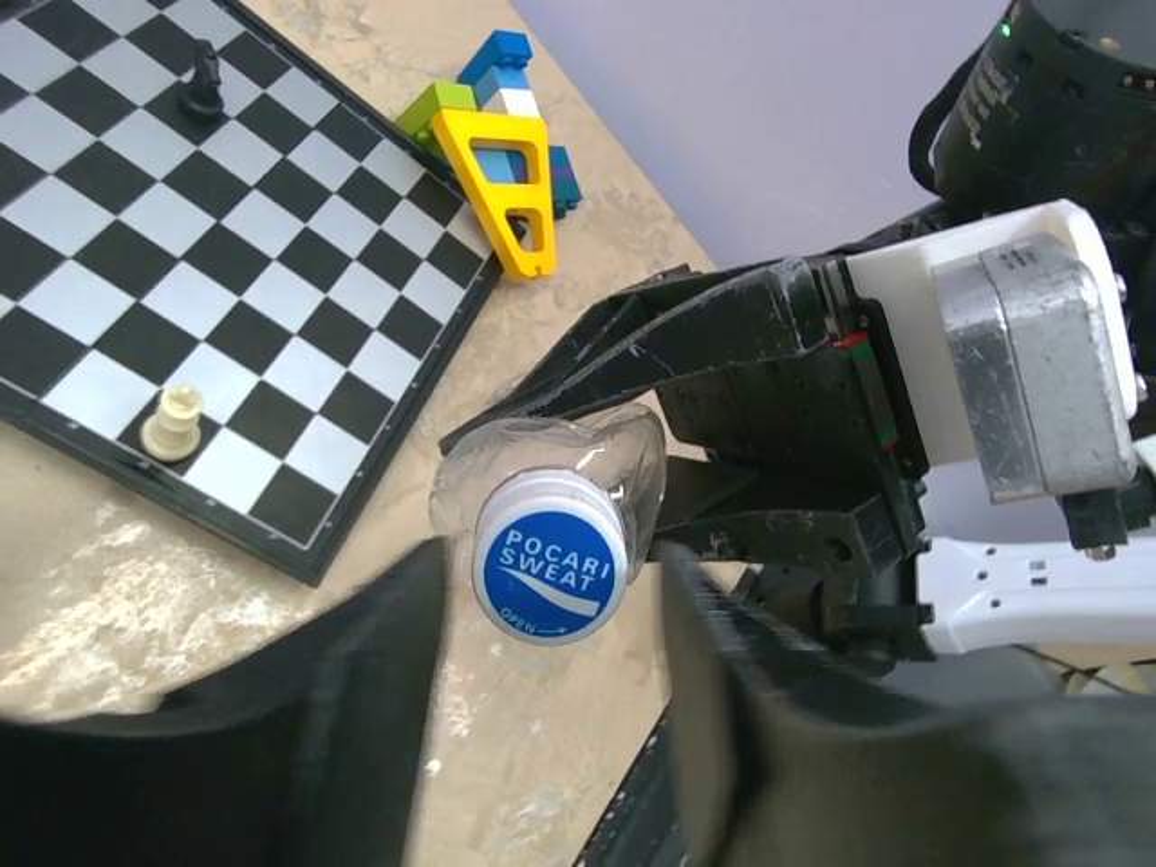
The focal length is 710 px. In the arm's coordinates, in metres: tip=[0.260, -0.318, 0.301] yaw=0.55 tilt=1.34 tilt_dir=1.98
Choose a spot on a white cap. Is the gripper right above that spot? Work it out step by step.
White cap: at (551, 564)
Where the gripper would land: (550, 555)
Error right in the picture ~ -0.007 m
Error up in the picture ~ -0.005 m
Picture right, in the arm's axes = (cos(yaw), sin(yaw)) = (cos(0.55), sin(0.55)) = (0.853, 0.523)
Picture up, in the arm's axes = (-sin(yaw), cos(yaw)) = (-0.523, 0.853)
Move = error right * picture right + error up * picture up = -0.007 * (0.853, 0.523) + (-0.005) * (-0.523, 0.853) = (-0.003, -0.008) m
Goal = tip + move = (0.260, -0.318) + (-0.003, -0.008) = (0.257, -0.326) m
Length of the move = sqrt((-0.003)**2 + (-0.008)**2) = 0.009 m
Lined up (within 0.02 m)? 0.009 < 0.02, so yes
